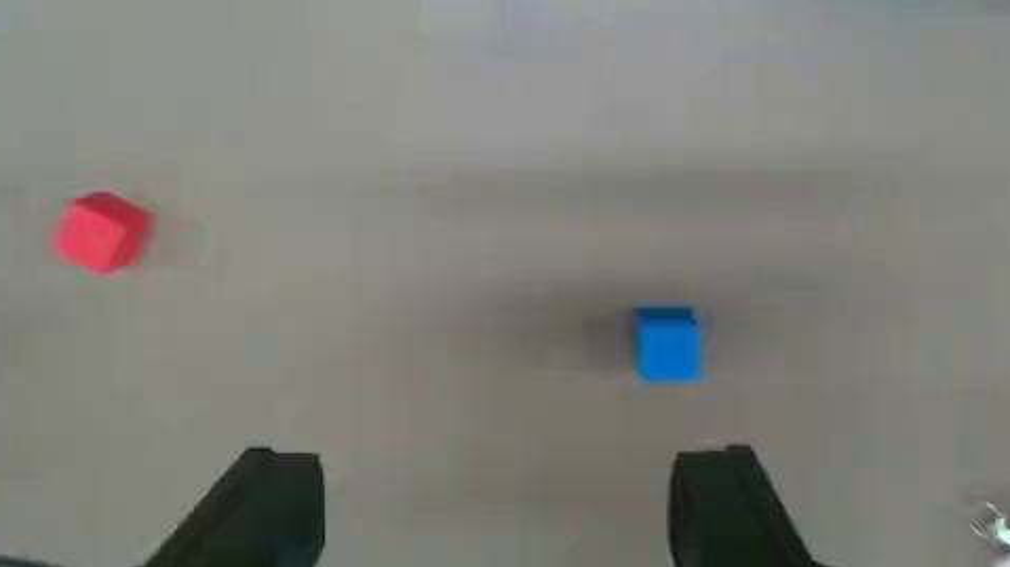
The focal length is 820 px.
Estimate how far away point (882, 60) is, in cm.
47.1
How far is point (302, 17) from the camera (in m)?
0.480
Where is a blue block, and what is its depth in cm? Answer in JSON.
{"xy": [663, 329], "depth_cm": 47.7}
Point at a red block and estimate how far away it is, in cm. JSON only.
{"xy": [100, 235], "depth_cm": 47.8}
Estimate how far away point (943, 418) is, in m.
0.514
